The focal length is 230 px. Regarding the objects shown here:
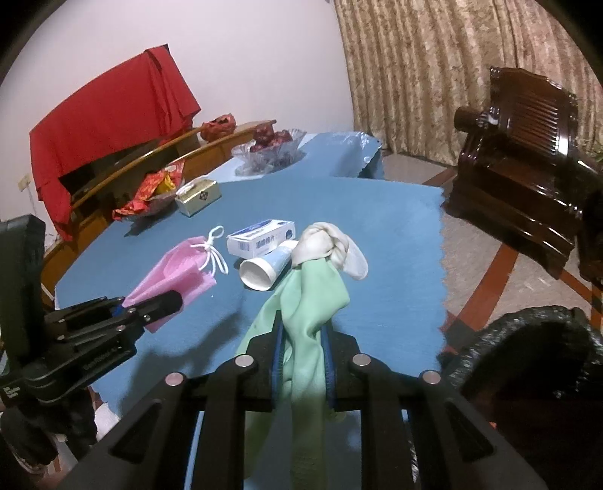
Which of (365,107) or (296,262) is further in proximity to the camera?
(365,107)

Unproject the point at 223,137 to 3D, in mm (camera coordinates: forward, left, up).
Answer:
(1294, 503, 776)

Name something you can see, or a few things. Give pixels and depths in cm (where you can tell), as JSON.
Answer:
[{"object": "green rubber glove", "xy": [309, 301], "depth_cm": 10.9}, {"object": "black trash bag", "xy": [527, 362]}]

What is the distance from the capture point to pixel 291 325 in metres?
0.102

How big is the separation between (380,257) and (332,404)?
279mm

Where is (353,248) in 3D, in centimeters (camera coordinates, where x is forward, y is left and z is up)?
(13.8, -3.2, 0.5)

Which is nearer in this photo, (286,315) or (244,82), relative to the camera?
(286,315)

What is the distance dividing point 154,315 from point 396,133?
241.5cm

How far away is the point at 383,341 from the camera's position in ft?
0.735

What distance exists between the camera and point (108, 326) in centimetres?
10.2

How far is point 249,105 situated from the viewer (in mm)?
1582

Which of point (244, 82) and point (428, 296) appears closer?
point (428, 296)

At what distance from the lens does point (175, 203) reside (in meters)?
0.705

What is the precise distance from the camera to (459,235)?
3.243 ft

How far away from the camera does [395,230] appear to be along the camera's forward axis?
35.3 centimetres

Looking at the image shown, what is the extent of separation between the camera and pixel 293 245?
33.1 cm

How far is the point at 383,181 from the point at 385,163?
165.0cm

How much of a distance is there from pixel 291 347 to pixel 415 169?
200.5 cm
